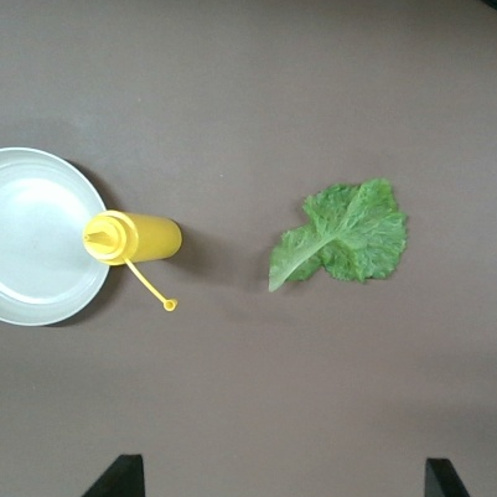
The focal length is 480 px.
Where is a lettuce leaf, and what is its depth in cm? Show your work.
Location: (342, 234)
Edges: (282, 239), (405, 227)
Size in the image = √((405 - 282)² + (239 - 227)²) = 124 px
Real size ≈ 13.9 cm
Depth = focal length × real size / size in the image = 480 × 13.9 / 124 = 53.8 cm
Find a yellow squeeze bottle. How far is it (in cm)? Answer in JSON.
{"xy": [134, 237], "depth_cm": 41.7}
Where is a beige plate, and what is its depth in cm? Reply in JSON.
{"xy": [9, 237], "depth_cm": 54.9}
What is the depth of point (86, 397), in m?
0.580
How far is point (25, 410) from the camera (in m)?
0.583
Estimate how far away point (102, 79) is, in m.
0.531
